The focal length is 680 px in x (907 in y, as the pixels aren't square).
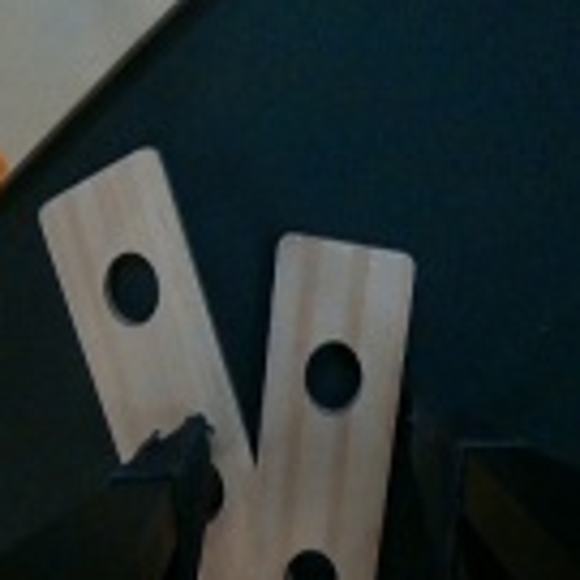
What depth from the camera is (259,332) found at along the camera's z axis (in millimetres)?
140

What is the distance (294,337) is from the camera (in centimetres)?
13.5

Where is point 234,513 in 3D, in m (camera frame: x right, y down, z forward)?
(-0.012, 0.035, 0.139)

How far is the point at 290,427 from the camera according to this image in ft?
0.450

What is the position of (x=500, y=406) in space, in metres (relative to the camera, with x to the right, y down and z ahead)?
(0.043, 0.018, 0.139)

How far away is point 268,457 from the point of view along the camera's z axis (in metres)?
0.138

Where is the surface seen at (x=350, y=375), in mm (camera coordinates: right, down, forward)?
(12, 13, 139)

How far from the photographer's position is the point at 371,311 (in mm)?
134

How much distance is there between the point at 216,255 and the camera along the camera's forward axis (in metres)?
0.139

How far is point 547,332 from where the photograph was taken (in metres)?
0.137

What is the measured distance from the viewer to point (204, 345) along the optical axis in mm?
136

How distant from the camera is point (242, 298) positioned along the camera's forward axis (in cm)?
14.0
